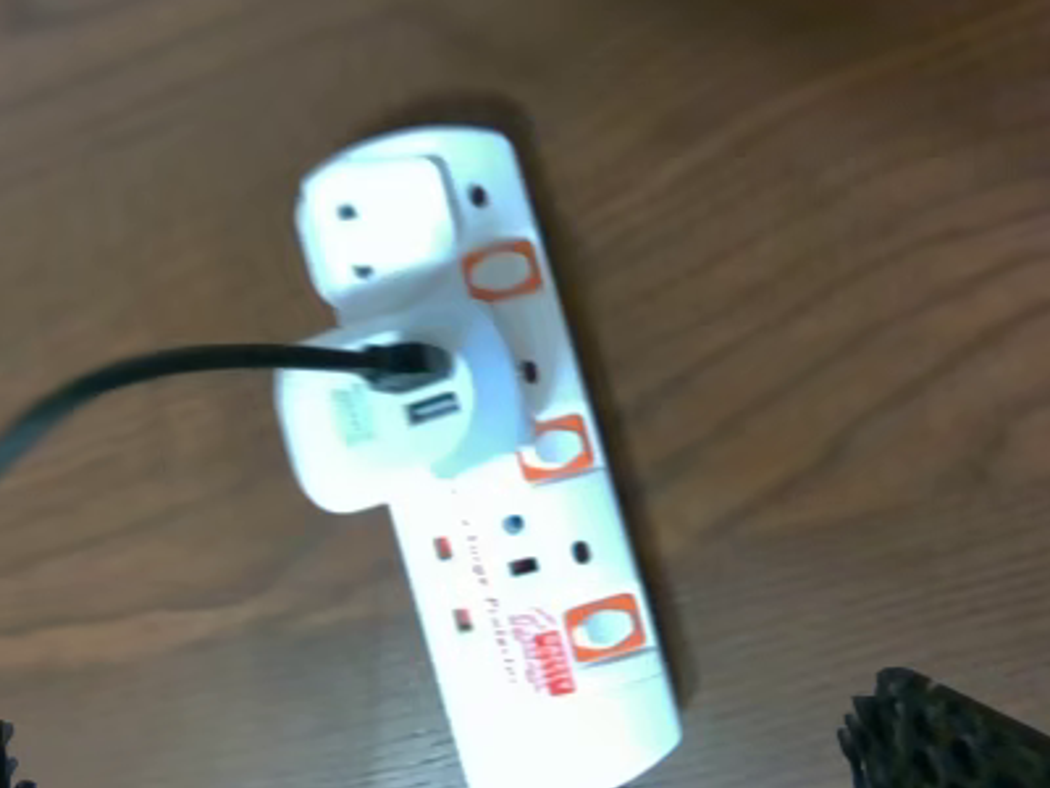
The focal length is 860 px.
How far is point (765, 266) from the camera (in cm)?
25.1
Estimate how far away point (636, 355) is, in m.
0.263
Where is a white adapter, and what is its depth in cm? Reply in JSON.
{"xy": [471, 450], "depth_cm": 22.5}
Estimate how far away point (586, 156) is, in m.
0.266
